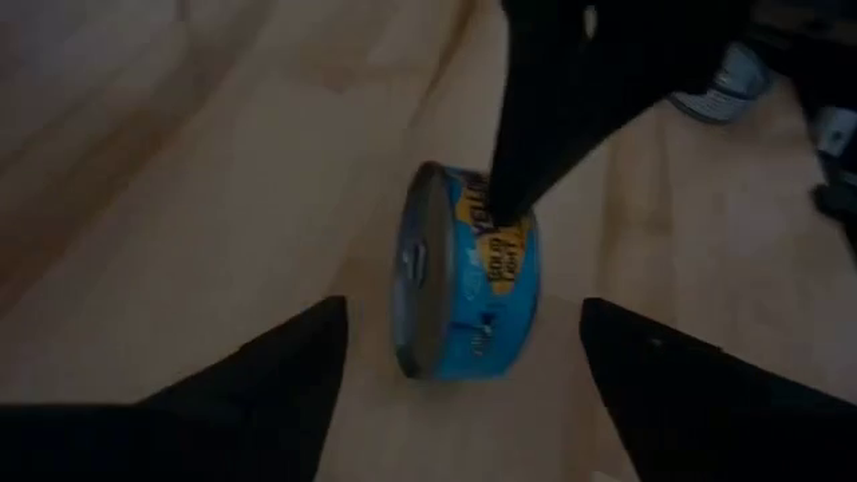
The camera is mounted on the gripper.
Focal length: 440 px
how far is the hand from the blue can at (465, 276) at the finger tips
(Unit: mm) 23 millimetres.
